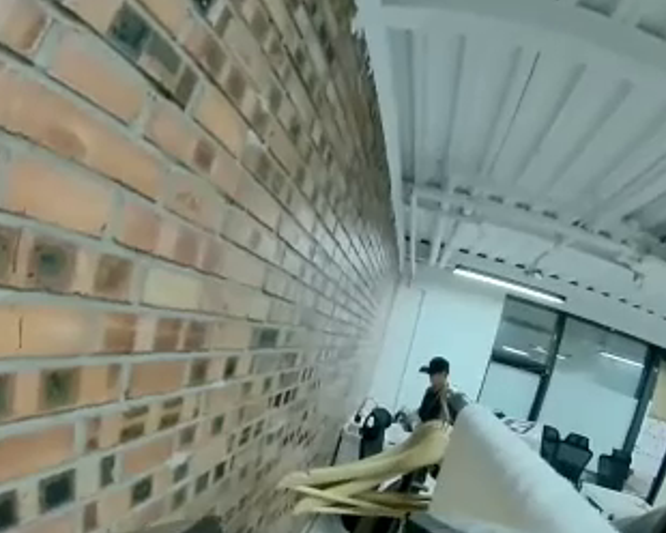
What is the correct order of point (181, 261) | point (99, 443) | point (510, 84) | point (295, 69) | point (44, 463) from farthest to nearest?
1. point (510, 84)
2. point (295, 69)
3. point (181, 261)
4. point (99, 443)
5. point (44, 463)

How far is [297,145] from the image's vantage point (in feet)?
2.288

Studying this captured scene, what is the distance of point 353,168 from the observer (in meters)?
1.142

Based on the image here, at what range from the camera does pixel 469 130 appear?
1.987 metres

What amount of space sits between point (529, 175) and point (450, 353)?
256.3cm

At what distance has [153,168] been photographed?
0.349 m

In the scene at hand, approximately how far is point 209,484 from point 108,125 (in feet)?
2.099

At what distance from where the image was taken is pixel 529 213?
2.413m

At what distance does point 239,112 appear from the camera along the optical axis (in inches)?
19.13

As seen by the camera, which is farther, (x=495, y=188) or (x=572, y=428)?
(x=572, y=428)

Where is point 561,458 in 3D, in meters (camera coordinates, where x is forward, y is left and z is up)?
(3.192, -3.009, -2.237)

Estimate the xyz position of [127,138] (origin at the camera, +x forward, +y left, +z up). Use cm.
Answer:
(30.8, 20.7, 14.4)

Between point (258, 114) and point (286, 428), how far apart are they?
35.59 inches

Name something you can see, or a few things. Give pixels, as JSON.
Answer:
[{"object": "cloth", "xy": [516, 473]}]

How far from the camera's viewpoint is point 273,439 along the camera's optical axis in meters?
0.866

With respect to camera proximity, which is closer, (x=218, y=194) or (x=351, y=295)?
(x=218, y=194)

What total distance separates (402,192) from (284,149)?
6.547 feet

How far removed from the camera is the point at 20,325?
210mm
